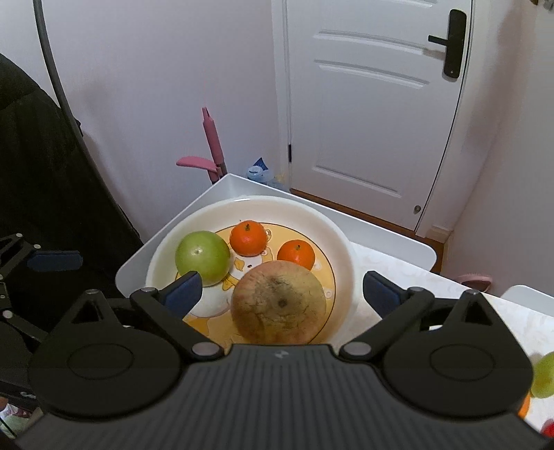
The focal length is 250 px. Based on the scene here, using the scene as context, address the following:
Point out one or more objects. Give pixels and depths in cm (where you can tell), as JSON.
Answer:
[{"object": "white tray", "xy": [208, 194], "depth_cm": 31.0}, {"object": "green apple", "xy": [203, 258], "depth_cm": 21.9}, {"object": "green fruit", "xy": [544, 376]}, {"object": "large reddish-yellow apple", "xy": [279, 303], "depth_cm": 17.3}]

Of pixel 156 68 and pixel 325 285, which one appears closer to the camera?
pixel 325 285

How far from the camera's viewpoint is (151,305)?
0.076 metres

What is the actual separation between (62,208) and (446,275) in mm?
1364

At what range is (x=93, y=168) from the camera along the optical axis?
383mm

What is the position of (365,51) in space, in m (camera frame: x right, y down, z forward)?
(0.342, -0.652, 0.856)

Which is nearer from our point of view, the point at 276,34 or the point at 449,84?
the point at 449,84

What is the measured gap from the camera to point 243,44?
86.6 centimetres

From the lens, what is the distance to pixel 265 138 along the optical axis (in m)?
1.252

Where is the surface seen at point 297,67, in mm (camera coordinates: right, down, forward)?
(80, -668, 1052)

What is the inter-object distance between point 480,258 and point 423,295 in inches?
33.68

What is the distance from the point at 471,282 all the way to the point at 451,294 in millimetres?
435

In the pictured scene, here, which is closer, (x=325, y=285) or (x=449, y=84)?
(x=325, y=285)

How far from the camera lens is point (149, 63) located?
57.6 centimetres

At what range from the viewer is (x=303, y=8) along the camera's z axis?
0.841m

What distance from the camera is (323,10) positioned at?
0.812 m

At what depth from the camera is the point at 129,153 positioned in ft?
2.116

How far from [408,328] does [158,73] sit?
0.814 m
